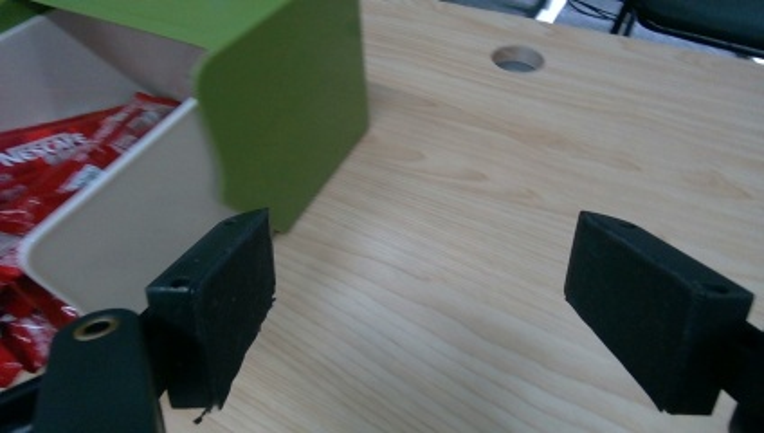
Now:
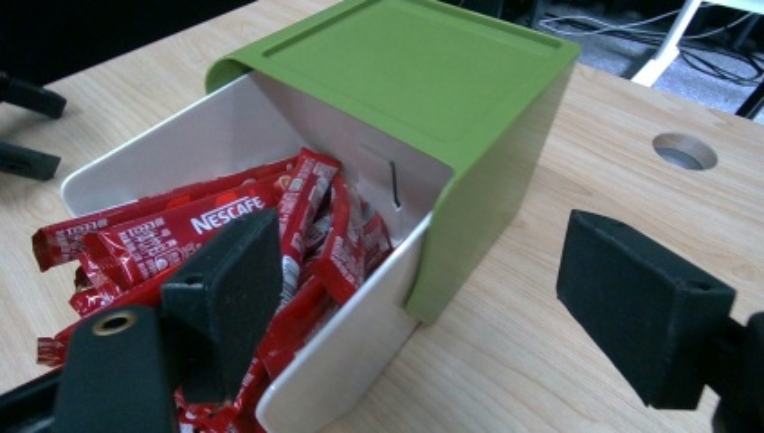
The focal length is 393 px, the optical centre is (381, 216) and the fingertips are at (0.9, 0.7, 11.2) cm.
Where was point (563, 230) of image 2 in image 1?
[409, 138]
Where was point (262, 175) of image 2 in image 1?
[89, 118]
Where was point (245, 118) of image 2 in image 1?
[57, 64]
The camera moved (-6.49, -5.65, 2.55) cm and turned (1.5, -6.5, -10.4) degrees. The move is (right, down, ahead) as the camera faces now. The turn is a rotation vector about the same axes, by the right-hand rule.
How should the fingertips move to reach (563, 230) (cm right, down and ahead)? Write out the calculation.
Same point in image 1: (409, 138)
Lens distortion: small
Without the rotation = (409, 138) rotated by (-1.5, 6.5, 10.4) degrees = (467, 158)
Shift in x = 467 − 563 = -96 px
Pixels from centre = 467 − 381 = 86 px
Depth = (focal length × move right − pixels from centre × move ahead) / shift = (393 × (-6.49) − 86 × 2.55) / (-96) = (-2550.57 − 219.3) / (-96) = -2769.87 / (-96) = 28.9 cm
Right of the camera = (x − centre x) × depth / focal length = (563 − 381) × 28.9 / 393 = 13.4 cm
Down from the camera = (y − centre y) × depth / focal length = (230 − 216) × 28.9 / 393 = 1.0 cm
Offset = (right, down, depth) − fingertips = (13.4, 1.0, 28.9) − (0.9, 0.7, 11.2) = (12.5, 0.3, 17.7) cm
Between the fingers? no
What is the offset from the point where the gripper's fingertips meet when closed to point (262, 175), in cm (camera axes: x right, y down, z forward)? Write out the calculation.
Same point in image 1: (89, 118)
Lens distortion: small
Without the rotation = (89, 118) rotated by (-1.5, 6.5, 10.4) degrees = (174, 92)
Shift in x = 174 − 262 = -88 px
Pixels from centre = 174 − 381 = -207 px
Depth = (focal length × move right − pixels from centre × move ahead) / shift = (393 × (-6.49) − (-207) × 2.55) / (-88) = (-2550.57 − (-527.85)) / (-88) = -2022.72 / (-88) = 23.0 cm
Right of the camera = (x − centre x) × depth / focal length = (262 − 381) × 23.0 / 393 = -7.0 cm
Down from the camera = (y − centre y) × depth / focal length = (175 − 216) × 23.0 / 393 = -2.4 cm
Offset = (right, down, depth) − fingertips = (-7.0, -2.4, 23.0) − (0.9, 0.7, 11.2) = (-7.9, -3.1, 11.8) cm
Between the fingers? no
